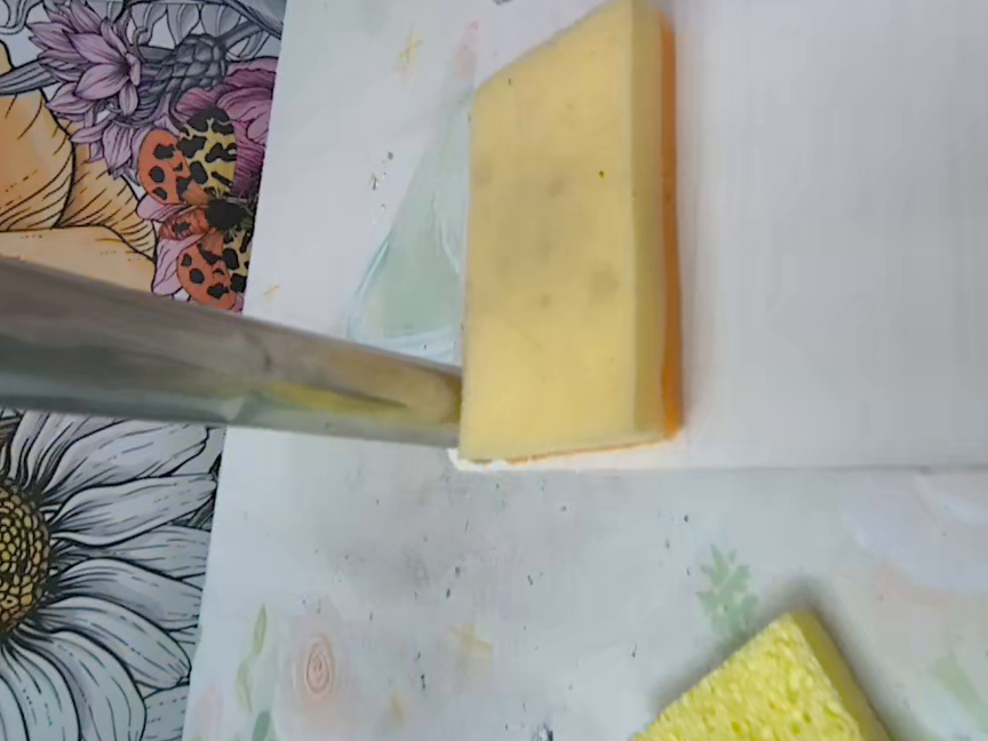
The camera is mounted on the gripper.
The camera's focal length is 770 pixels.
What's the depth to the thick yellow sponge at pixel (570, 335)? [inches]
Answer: From where the picture was taken, the thick yellow sponge at pixel (570, 335) is about 8.0in away.
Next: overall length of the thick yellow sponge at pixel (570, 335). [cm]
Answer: At full length, the thick yellow sponge at pixel (570, 335) measures close to 11.5cm.
